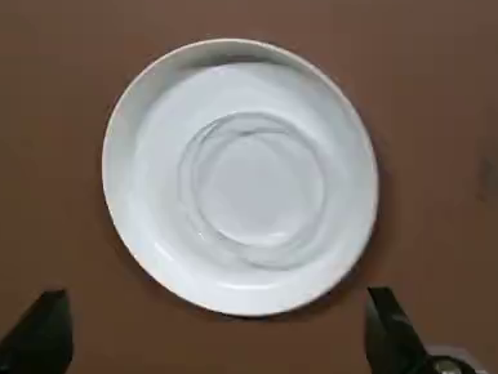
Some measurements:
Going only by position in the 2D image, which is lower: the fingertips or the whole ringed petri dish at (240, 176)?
the fingertips

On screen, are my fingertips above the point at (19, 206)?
no

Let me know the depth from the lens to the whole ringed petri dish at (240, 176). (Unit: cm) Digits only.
33.8

